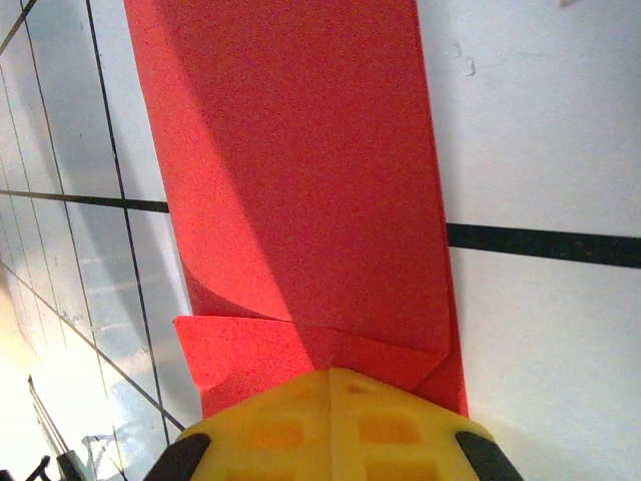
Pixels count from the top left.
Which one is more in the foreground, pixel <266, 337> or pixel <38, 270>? Pixel <266, 337>
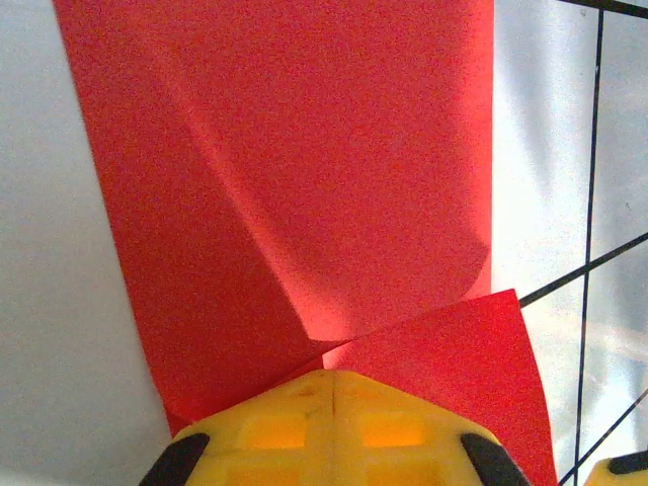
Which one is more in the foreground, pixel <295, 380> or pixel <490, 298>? Pixel <295, 380>
